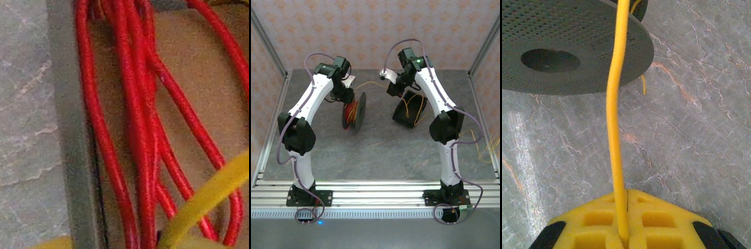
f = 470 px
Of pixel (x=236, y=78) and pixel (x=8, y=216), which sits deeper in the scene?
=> Pixel (x=8, y=216)
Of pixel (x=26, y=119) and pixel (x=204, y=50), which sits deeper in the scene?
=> Pixel (x=26, y=119)
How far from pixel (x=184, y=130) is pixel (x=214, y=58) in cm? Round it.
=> Around 2 cm
